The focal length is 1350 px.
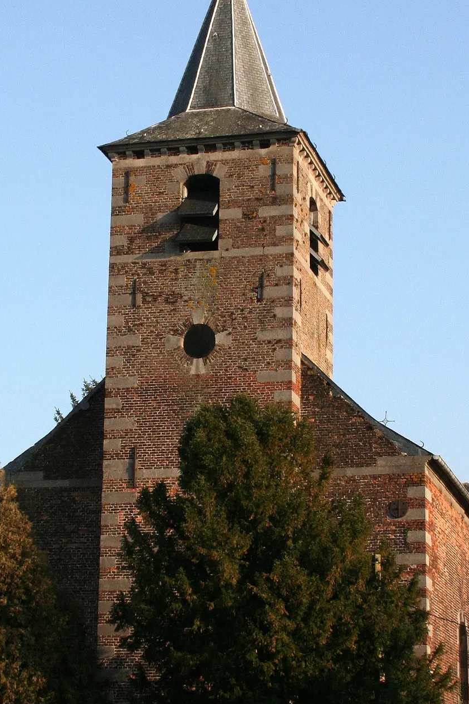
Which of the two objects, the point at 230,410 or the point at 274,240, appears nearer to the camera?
the point at 230,410

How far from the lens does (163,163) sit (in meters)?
28.2

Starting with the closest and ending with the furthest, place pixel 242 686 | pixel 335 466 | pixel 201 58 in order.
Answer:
pixel 242 686 → pixel 335 466 → pixel 201 58

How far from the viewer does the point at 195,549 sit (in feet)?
69.1

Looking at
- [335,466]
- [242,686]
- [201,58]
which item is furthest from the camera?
[201,58]

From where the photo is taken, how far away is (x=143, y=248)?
2780 cm

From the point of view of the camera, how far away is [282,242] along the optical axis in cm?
2688

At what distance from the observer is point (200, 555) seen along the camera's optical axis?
21114mm

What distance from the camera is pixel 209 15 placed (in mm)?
31773

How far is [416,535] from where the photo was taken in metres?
25.2

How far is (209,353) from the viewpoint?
26685 millimetres

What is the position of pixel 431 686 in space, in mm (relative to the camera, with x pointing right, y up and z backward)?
(3044, -5163, -20834)

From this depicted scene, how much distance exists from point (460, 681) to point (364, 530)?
8.88 m

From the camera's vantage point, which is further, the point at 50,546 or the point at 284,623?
the point at 50,546

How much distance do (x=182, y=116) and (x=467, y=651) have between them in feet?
43.9

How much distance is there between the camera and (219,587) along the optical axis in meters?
20.7

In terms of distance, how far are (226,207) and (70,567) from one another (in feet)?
25.8

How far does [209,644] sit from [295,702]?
155 cm

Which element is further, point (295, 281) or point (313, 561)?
point (295, 281)

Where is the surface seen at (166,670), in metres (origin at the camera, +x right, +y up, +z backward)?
(-1.04, -4.89, -20.84)

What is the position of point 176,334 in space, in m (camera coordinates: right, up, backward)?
(-1.16, 0.35, -26.96)

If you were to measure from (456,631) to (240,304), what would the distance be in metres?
8.40

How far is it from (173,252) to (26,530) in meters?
7.14
